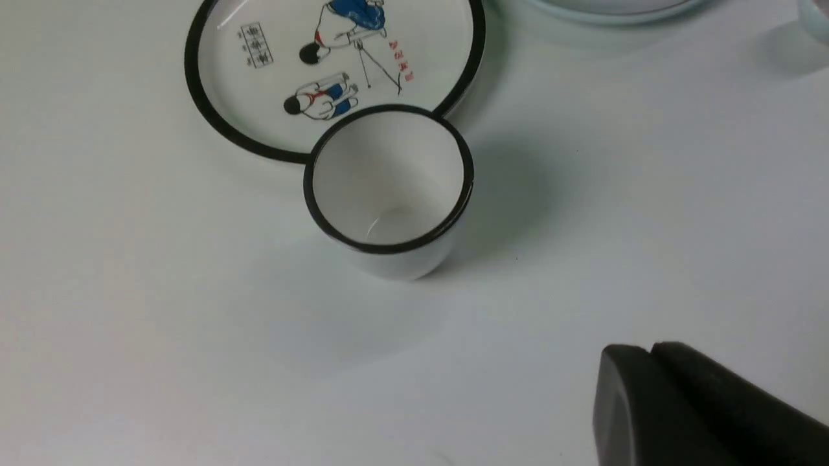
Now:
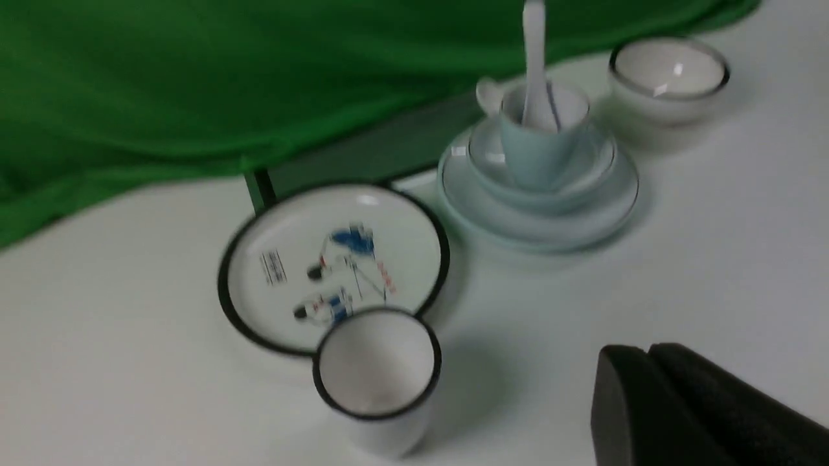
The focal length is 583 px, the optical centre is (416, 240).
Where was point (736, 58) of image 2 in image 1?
out of view
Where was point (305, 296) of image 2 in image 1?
[297, 84]
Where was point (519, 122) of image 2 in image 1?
out of view
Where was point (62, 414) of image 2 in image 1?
[21, 225]
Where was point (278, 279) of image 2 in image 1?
[263, 62]
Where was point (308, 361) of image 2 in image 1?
[301, 169]
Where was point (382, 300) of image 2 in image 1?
[395, 90]
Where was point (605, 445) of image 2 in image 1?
on the gripper
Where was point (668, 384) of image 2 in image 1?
on the gripper
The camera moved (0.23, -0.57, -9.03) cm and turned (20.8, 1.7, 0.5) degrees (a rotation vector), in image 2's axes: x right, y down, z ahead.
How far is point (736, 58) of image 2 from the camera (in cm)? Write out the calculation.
Same point in image 1: out of view, so can't triangulate
Estimated depth ≈ 70.7 cm
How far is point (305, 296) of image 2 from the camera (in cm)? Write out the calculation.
Same point in image 1: (297, 84)
Lens distortion: small
Without the rotation = (297, 84) rotated by (-20.8, -1.7, -0.5) degrees = (282, 300)
Shift in x = 282 - 305 = -23 px
Pixels from centre = 282 - 416 = -134 px
Depth = (focal length × move right - pixels from centre × move ahead) / shift = (583 × 0.23 - (-134) × (-9.03)) / (-23) = (134.09 - 1210.02) / (-23) = -1075.93 / (-23) = 46.8 cm
